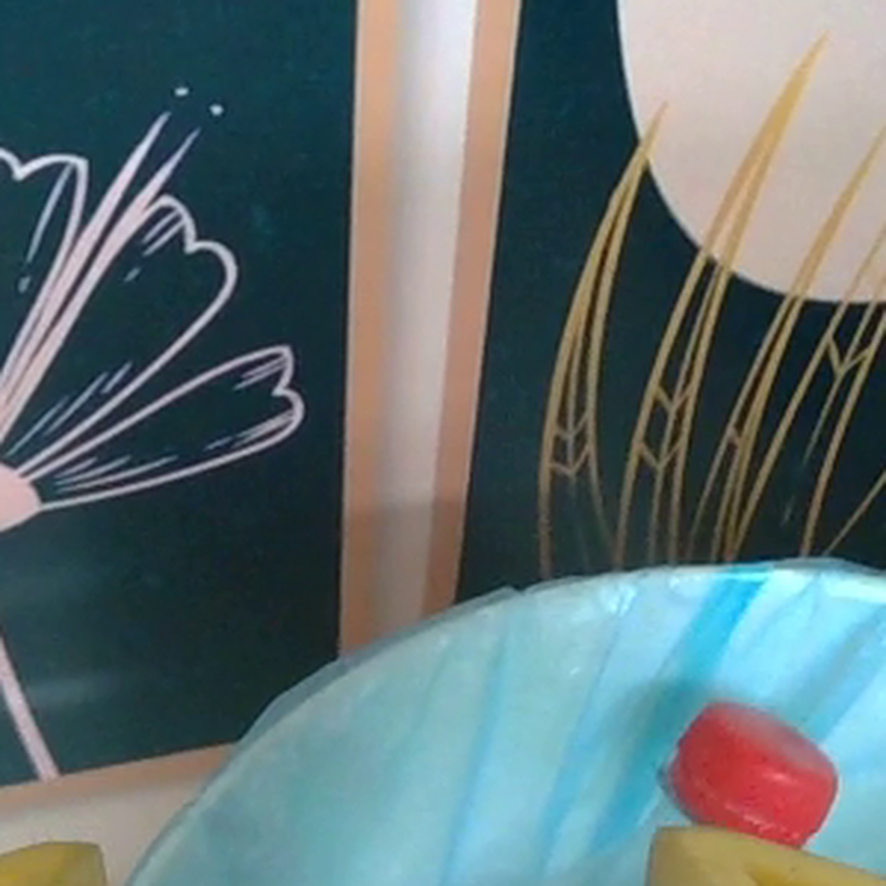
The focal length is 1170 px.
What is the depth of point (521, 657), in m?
0.23
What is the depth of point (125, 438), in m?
0.34
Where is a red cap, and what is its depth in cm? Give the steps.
Position in the image: (745, 772)
Edges: (676, 752), (833, 792)
Size in the image = √((833 - 676)² + (792 - 752)²) = 162 px
Real size ≈ 3.0 cm
Distance = focal length · real size / size in the image = 1170 · 3.0 / 162 = 21.7 cm
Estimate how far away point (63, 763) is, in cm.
41.8
